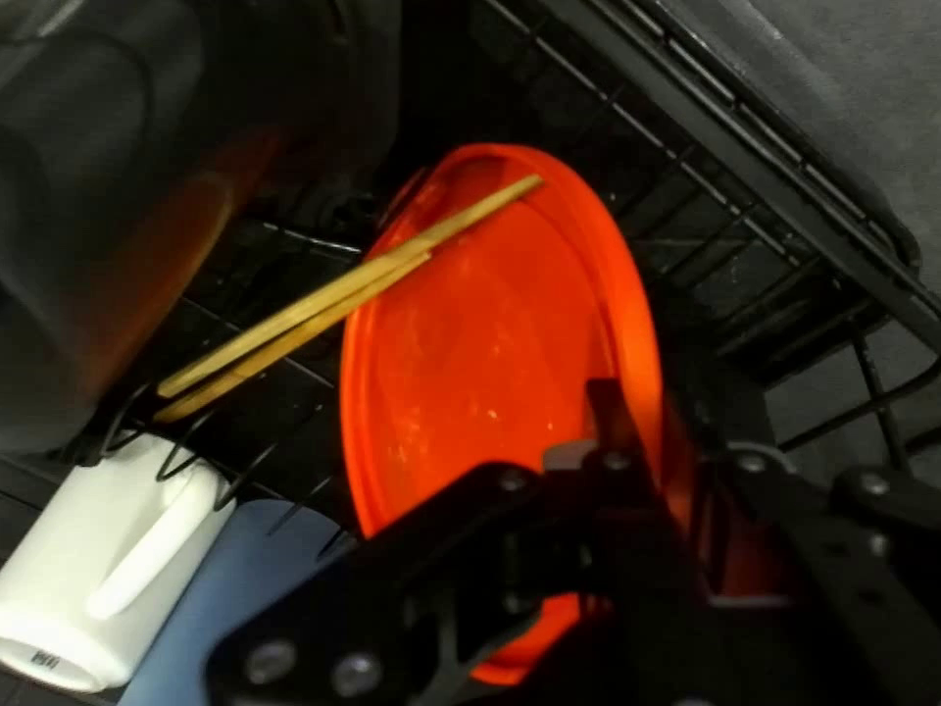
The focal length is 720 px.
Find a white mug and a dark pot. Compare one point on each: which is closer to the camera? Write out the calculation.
White mug: pixel (98, 569), depth ≈ 30.5 cm
Dark pot: pixel (5, 284), depth ≈ 9.6 cm
Comparison: 9.6 < 30.5
Closer to the camera: dark pot
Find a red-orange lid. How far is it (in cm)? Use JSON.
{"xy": [484, 333], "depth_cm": 22.7}
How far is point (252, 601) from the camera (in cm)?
32.8
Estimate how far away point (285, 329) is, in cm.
26.9
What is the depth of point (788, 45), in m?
0.226
